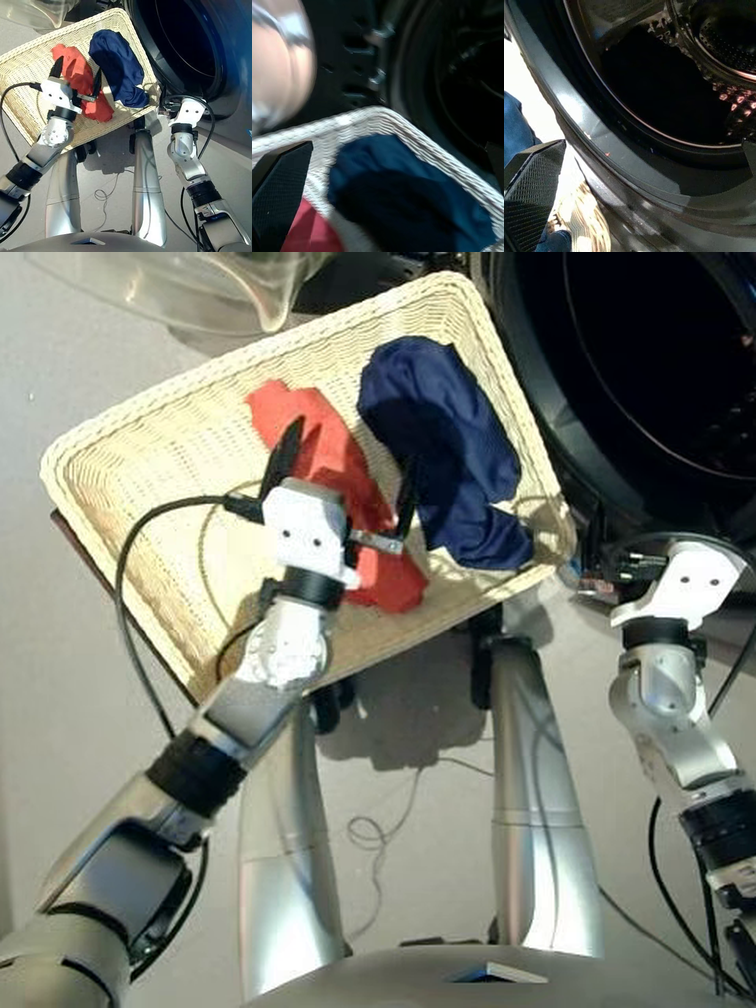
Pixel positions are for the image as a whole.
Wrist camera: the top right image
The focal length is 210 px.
Q: What's farther from the viewpoint: pixel x=619, y=12 or pixel x=522, y=227?
A: Pixel x=619, y=12.
Q: How far does pixel x=695, y=193 lie from the point of view of this shot?
A: 0.165m.
Q: Find the distance between pixel x=514, y=211 and the camera.
A: 0.066m.
Q: how far pixel x=555, y=185 from pixel x=522, y=227
A: 0.027m.
Q: From where this photo was taken, how far away is pixel x=555, y=185?
A: 0.096m.
Q: Camera-to-pixel x=508, y=205 range?
A: 0.064m.
